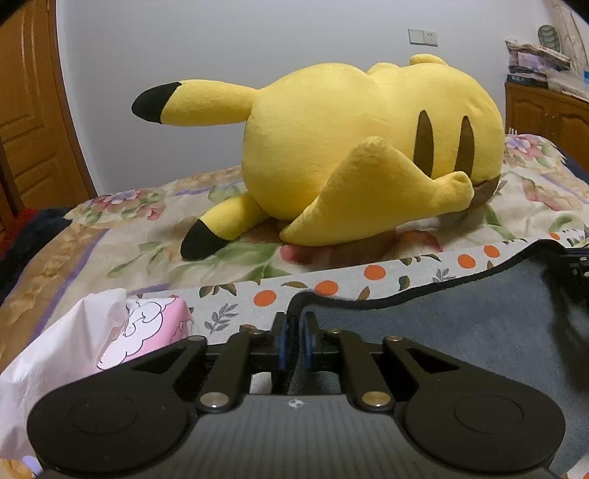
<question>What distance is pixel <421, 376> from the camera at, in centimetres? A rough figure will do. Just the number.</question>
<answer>7</answer>
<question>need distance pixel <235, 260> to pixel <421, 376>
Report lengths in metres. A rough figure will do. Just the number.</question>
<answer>0.30</answer>
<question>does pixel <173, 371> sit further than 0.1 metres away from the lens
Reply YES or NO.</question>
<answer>NO</answer>
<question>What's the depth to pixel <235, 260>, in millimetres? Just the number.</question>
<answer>341</answer>
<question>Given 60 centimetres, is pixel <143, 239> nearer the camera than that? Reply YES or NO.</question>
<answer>YES</answer>
